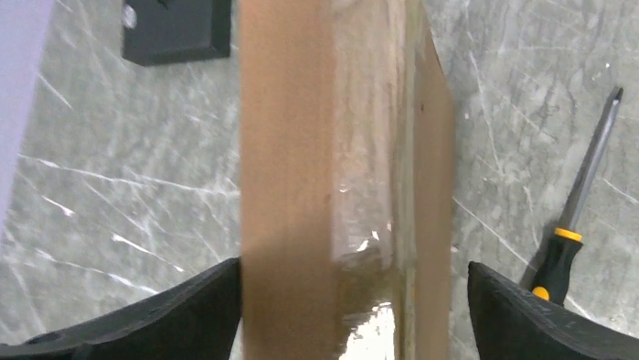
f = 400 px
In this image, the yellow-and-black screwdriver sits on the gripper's right.
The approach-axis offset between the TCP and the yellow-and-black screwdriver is 72 millimetres.
